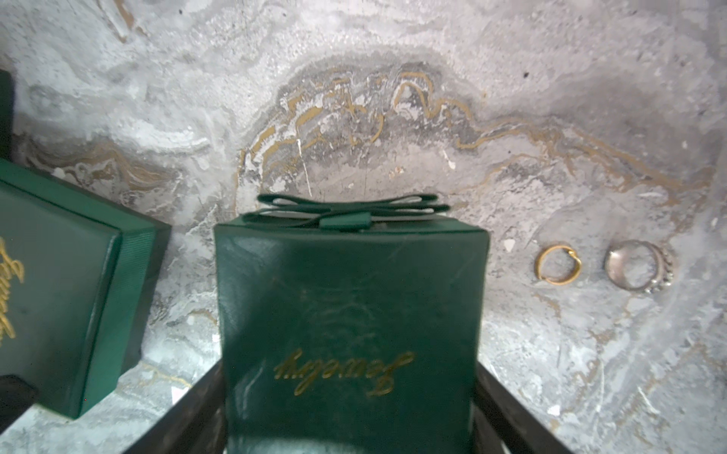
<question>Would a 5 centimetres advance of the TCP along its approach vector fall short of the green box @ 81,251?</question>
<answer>no</answer>
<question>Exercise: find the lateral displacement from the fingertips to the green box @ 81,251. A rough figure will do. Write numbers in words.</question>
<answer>eleven centimetres to the left</answer>
